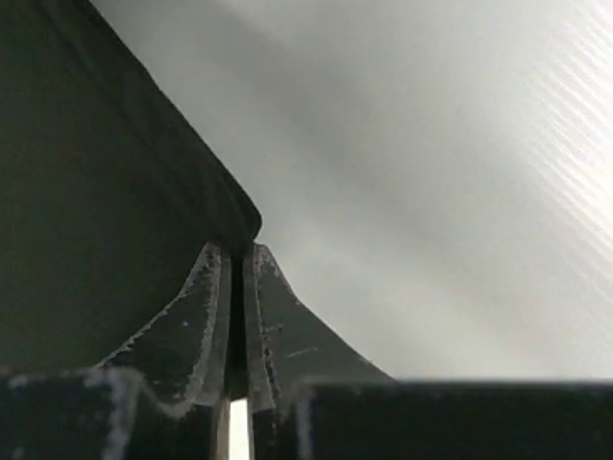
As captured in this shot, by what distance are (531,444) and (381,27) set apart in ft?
0.654

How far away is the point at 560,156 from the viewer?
0.215 meters

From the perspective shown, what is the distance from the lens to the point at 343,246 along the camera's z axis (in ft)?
0.869

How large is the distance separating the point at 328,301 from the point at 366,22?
11.8 centimetres

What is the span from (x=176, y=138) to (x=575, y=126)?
123 mm

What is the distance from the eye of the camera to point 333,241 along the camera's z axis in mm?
265

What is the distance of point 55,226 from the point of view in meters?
0.223

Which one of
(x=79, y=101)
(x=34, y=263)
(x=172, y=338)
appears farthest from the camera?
(x=34, y=263)

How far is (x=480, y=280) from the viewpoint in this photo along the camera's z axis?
0.249 meters

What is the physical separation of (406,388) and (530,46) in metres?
0.189

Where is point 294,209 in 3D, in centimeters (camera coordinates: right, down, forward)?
(-0.6, -0.8, 26.6)

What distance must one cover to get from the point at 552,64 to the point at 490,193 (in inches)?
1.89

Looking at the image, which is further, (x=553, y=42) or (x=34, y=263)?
(x=34, y=263)

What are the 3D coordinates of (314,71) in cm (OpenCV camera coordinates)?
(0.2, -5.7, 23.4)

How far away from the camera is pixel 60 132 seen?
0.206 meters

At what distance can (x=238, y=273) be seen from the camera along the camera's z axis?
0.123 metres

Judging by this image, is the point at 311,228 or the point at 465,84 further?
the point at 311,228

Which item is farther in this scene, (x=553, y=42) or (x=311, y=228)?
(x=311, y=228)

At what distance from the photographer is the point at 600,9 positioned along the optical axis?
0.627 feet

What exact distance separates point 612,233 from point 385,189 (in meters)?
0.075

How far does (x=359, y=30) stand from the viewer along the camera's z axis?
0.725 ft

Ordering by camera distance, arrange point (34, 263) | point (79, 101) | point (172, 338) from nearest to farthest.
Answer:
point (172, 338) < point (79, 101) < point (34, 263)

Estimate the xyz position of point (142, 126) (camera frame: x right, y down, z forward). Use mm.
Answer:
(-50, -32, 196)
